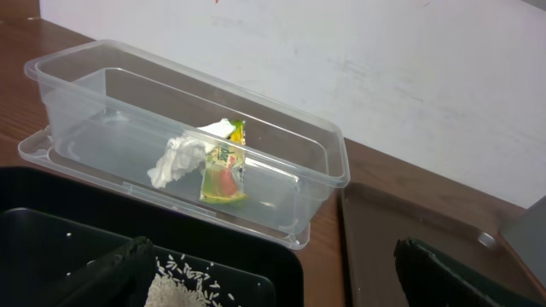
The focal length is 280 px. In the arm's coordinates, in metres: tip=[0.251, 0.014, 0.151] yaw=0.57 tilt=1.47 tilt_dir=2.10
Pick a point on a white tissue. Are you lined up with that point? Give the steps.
White tissue: pixel (186, 150)
Where the gripper would land if lowered vertically: below the image
Error right in the image: about -0.057 m
Error up in the image: about 0.163 m
Image right, in the arm's axes = (cos(yaw), sin(yaw)) = (cos(0.57), sin(0.57)) = (0.842, 0.540)
Image up, in the arm's axes = (-sin(yaw), cos(yaw)) = (-0.540, 0.842)
Move = error right * image right + error up * image up = -0.057 * (0.842, 0.540) + 0.163 * (-0.540, 0.842) = (-0.136, 0.106) m
New position = tip + move = (0.251, 0.014) + (-0.136, 0.106) = (0.115, 0.120) m
Length of the move = sqrt((-0.136)^2 + 0.106^2) = 0.172 m
Lined up (within 0.02 m)? 0.172 >= 0.02, so no
